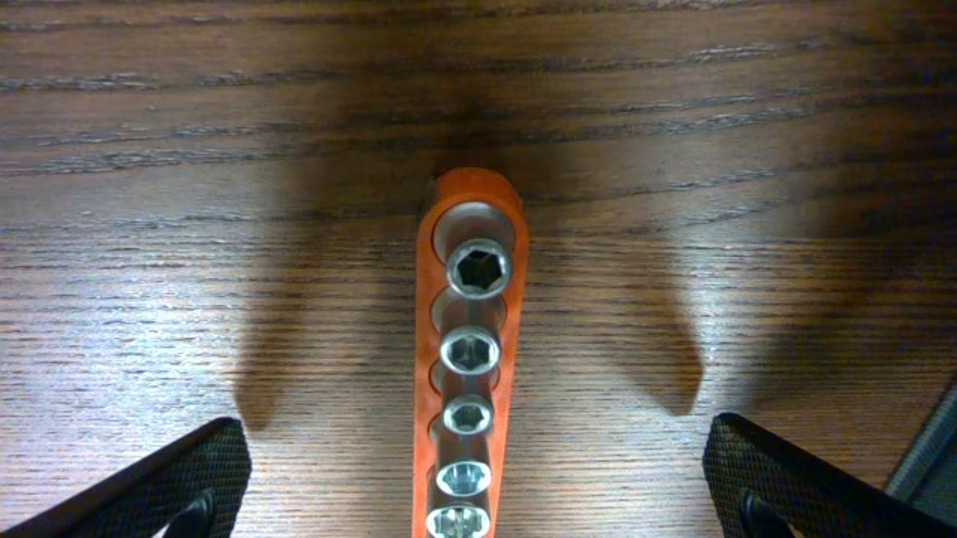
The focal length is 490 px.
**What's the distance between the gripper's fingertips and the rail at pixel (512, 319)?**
0.034 m

